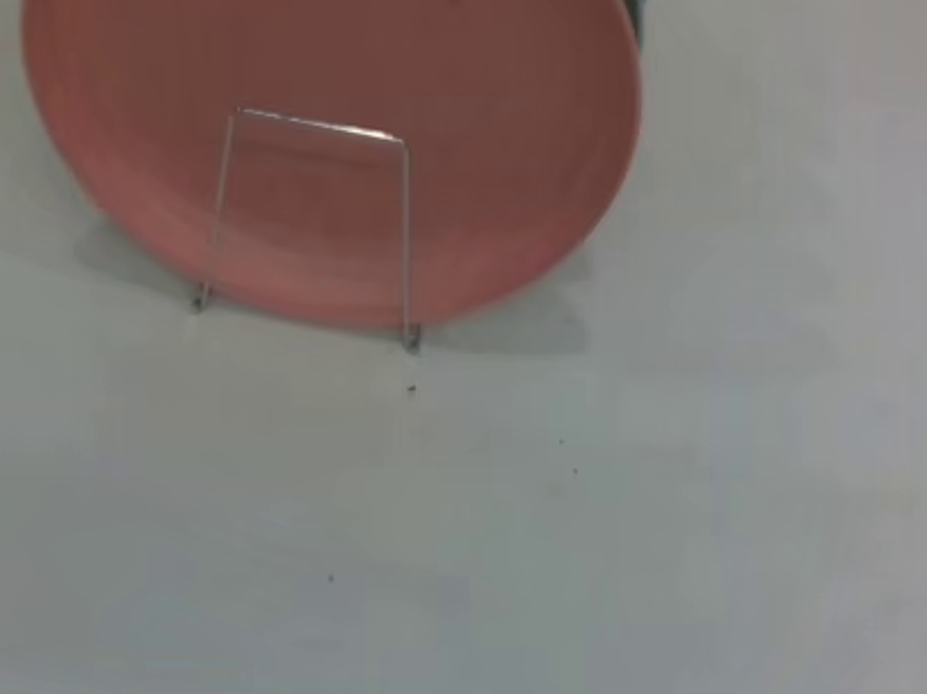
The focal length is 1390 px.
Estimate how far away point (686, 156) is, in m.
0.573
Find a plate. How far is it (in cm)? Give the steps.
Position in the image: (471, 39)
Edge pixels: (46, 122), (638, 122)
Size in the image = 638 − 46 = 592 px
Actual size ≈ 20.6 cm
Distance = focal length × actual size / size in the image = 1390 × 20.6 / 592 = 48.4 cm
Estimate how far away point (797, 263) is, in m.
0.544
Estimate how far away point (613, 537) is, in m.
0.480
